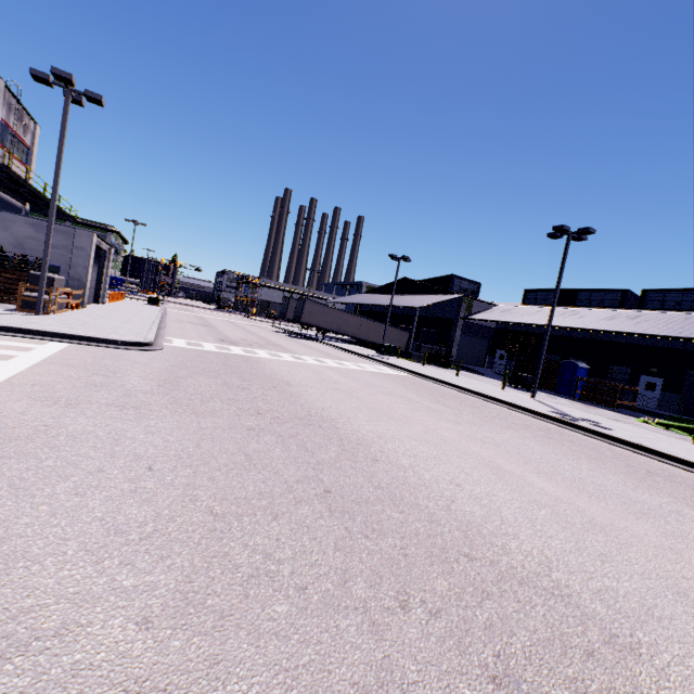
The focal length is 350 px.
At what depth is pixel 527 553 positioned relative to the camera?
14.5 ft

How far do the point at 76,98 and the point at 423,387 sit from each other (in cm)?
2079

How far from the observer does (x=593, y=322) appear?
2834 centimetres

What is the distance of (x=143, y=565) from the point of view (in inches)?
121

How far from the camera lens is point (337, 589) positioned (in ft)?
10.6

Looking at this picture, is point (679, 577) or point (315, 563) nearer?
point (315, 563)

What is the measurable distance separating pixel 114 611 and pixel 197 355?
13.0 metres

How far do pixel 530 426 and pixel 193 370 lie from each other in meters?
12.3

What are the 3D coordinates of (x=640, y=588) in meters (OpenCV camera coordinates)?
(3.51, 2.89, 4.16)

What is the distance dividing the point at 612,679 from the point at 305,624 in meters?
2.55

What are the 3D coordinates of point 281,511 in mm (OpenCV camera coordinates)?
(-816, 2044, 4316)

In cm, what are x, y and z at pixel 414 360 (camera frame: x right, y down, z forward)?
(693, 139, 3547)

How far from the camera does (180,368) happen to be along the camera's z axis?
1145cm

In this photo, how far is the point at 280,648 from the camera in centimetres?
255

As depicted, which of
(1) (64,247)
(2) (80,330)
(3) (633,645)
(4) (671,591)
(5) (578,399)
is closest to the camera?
(3) (633,645)

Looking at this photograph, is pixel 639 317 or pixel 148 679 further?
pixel 639 317

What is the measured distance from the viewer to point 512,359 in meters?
39.2

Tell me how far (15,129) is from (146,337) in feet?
95.8

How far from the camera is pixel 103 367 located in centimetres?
967

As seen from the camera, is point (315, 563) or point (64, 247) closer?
point (315, 563)

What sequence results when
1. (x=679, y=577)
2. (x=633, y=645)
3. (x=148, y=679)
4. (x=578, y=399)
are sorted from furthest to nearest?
(x=578, y=399) > (x=679, y=577) > (x=633, y=645) > (x=148, y=679)

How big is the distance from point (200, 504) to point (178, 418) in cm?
318

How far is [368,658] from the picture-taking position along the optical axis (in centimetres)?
260
